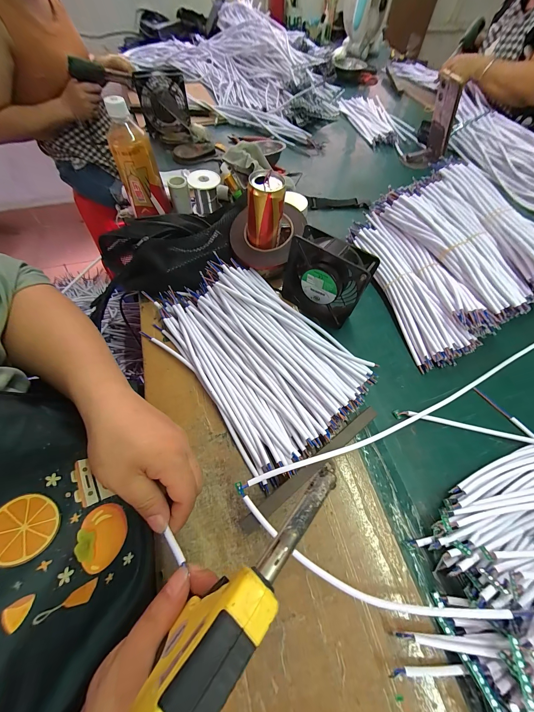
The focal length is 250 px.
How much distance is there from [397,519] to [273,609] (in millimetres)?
218

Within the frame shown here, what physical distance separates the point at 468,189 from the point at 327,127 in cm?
57.0

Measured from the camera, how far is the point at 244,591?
0.15 meters

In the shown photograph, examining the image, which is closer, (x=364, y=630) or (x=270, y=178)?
(x=364, y=630)

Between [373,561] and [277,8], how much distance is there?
2148 mm

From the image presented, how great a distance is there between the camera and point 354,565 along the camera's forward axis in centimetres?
27.4

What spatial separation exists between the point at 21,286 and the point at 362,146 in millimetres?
898

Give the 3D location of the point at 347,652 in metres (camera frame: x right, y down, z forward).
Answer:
(0.077, 0.284, 0.243)

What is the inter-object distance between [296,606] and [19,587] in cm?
23.8

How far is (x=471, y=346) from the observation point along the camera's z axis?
381 millimetres

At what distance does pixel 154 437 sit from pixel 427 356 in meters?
0.39

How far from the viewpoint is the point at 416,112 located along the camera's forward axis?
3.046 feet

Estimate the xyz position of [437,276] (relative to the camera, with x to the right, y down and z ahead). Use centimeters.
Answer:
(28.6, -13.2, 42.4)

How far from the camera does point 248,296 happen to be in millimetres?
388

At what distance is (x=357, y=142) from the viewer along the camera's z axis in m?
0.75

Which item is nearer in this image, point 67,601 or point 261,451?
point 67,601

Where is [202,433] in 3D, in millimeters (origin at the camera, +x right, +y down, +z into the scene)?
(-86, 103, 335)

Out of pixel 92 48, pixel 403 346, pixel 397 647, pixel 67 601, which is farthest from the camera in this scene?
pixel 92 48

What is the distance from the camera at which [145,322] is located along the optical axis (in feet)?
1.38

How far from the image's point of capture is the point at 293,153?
0.71 meters

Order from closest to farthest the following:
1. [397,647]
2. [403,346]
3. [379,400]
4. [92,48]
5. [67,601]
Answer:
[67,601]
[397,647]
[379,400]
[403,346]
[92,48]

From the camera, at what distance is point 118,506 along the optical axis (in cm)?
24.3

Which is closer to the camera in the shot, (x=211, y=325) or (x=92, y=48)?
(x=211, y=325)
